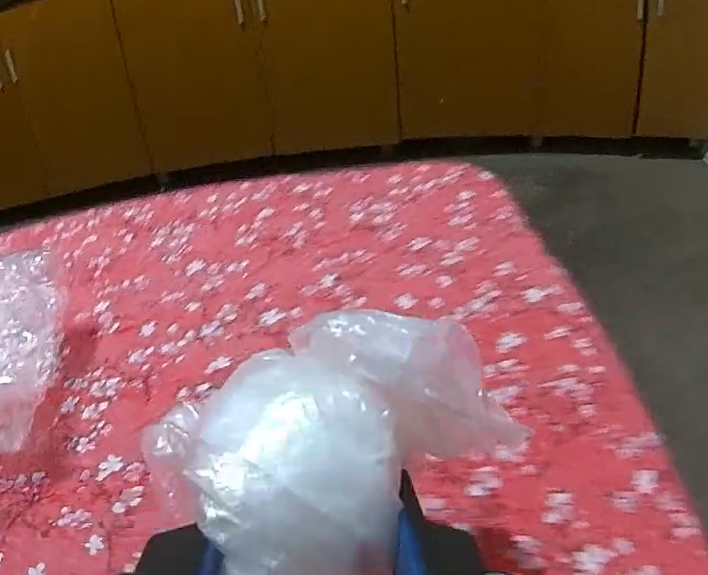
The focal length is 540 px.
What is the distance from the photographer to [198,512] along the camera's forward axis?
0.09 metres

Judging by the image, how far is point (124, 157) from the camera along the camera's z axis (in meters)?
1.49

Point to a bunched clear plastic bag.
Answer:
[305, 470]

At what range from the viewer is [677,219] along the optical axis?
4.232 ft

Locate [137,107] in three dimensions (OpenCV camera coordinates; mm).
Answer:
(-613, -542, 1408)

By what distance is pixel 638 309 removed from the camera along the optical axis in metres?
1.01

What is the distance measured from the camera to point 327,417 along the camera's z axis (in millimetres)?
94

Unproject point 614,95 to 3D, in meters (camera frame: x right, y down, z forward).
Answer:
(0.825, -0.629, 1.480)

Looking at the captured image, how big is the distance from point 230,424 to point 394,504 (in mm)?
34

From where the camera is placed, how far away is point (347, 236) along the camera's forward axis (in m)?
0.31

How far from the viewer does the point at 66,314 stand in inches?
10.96

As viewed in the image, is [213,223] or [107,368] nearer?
[107,368]

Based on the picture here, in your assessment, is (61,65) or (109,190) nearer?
(61,65)

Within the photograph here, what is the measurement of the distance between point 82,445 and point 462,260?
0.21 meters

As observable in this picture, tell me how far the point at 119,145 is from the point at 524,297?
4.938ft

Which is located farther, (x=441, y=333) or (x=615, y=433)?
(x=615, y=433)

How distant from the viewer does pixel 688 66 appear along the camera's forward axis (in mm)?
1398

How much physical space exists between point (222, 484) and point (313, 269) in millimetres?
207
